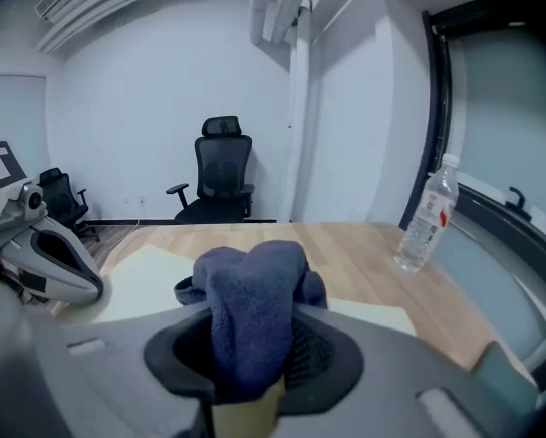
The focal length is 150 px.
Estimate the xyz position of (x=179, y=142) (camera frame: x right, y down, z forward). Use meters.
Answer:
(-0.942, -0.804, 1.297)

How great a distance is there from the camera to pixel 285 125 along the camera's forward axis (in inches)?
55.17

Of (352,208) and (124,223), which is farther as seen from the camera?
(124,223)

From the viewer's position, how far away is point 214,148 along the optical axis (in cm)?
119.6

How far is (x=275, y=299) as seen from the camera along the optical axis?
0.263 ft

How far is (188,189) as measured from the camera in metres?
1.529

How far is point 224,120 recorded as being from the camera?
1120 millimetres

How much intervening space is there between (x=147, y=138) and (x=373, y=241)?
200.8 cm

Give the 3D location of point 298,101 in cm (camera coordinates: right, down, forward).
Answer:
(19.4, -81.1, 91.8)

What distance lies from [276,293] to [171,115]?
1837 mm

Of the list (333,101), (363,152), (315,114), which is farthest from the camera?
(315,114)

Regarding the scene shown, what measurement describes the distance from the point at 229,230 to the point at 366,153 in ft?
2.243

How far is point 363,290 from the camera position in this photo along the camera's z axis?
0.687ft

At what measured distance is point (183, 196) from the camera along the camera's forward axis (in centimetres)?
110.8

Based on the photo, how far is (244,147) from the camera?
1.211m

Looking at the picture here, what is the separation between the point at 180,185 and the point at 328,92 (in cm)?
132.3

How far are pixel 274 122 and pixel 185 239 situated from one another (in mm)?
1494

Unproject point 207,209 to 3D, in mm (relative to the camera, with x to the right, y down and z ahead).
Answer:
(-521, -79, 1138)

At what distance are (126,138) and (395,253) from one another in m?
2.271

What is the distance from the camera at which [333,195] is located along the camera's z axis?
0.937 m

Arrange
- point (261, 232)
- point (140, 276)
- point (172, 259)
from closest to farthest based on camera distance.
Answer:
point (140, 276), point (172, 259), point (261, 232)

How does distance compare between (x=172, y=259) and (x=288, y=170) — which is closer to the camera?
(x=172, y=259)

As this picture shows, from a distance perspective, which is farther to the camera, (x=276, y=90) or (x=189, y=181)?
(x=189, y=181)
